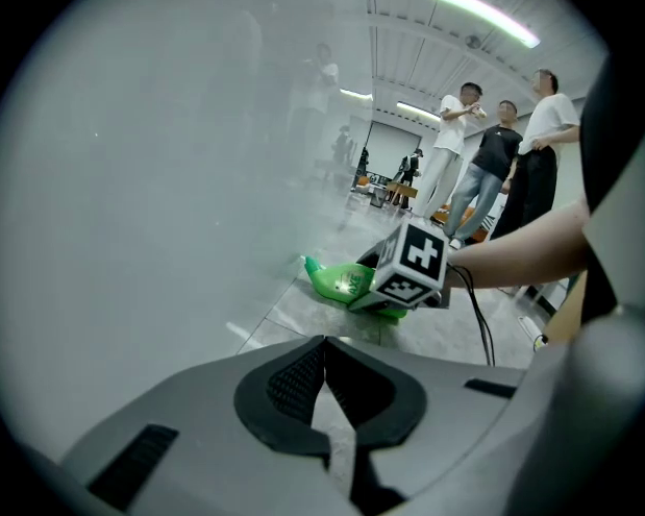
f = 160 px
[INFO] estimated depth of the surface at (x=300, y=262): 36.1 cm
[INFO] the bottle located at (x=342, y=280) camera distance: 29.8 cm
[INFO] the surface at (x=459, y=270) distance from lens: 19.4 cm
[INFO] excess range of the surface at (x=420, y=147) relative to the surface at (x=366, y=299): 397.8 cm
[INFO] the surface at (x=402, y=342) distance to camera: 25.7 cm
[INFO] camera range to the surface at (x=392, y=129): 429.0 cm
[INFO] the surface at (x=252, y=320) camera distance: 21.6 cm
